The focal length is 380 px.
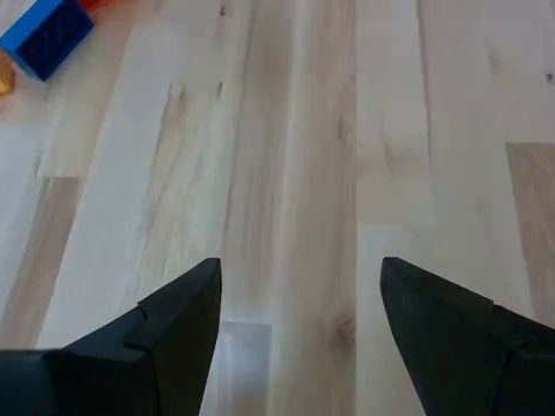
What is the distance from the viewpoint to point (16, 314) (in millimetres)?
210

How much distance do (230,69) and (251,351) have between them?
7.49 inches

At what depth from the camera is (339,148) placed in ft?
0.772

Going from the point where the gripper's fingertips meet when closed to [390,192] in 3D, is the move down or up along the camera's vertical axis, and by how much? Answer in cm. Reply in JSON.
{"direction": "up", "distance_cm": 2.9}

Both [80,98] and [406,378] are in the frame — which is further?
[80,98]

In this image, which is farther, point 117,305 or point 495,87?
point 495,87

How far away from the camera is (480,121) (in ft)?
0.768

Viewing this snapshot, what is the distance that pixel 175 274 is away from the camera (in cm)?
21.2

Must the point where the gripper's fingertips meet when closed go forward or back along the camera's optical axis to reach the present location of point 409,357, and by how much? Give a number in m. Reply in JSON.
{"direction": "back", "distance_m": 0.018}

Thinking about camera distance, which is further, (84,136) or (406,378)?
(84,136)

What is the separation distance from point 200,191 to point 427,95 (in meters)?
0.158

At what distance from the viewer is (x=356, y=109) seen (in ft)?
0.806

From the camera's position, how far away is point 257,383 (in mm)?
186

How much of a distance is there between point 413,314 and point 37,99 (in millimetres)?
301

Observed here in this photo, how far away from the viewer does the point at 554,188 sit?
21.3 centimetres

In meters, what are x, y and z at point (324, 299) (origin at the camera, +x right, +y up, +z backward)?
(0.025, -0.049, -0.200)

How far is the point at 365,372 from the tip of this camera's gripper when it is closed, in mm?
104

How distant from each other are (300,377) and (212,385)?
45mm

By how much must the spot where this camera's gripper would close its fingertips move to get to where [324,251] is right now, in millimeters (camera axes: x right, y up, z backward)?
(19, -4, -101)

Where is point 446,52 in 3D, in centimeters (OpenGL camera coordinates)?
(11.5, 10.6, -25.7)

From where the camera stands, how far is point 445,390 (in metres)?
0.076

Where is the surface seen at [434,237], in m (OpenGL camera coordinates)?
(0.086, -0.016, -0.208)

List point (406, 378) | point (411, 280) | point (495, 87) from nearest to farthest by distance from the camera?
point (411, 280) → point (406, 378) → point (495, 87)

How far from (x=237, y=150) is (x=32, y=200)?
0.456ft

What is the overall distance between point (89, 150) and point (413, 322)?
0.238 m

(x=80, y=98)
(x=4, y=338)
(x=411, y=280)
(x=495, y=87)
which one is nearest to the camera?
(x=411, y=280)

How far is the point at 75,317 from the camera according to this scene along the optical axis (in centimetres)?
20.7
